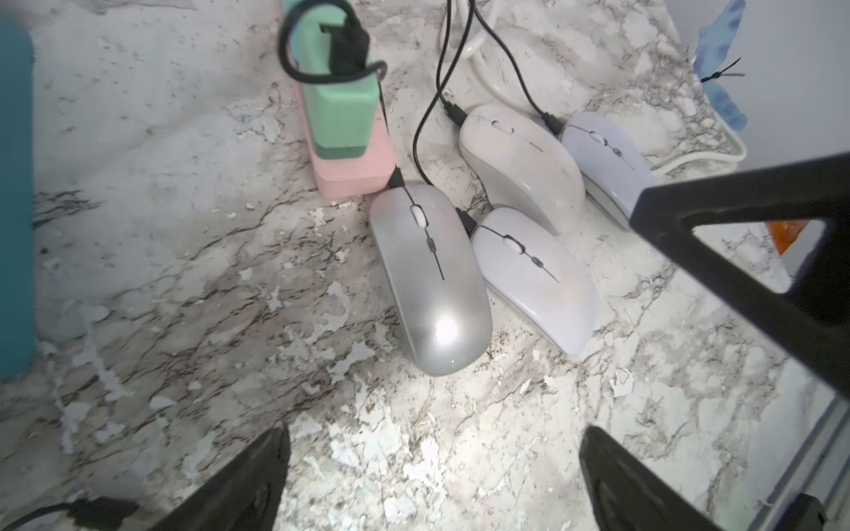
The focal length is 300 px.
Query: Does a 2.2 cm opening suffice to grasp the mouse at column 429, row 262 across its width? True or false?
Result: False
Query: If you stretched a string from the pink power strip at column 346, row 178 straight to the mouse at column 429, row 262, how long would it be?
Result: 6.2 cm
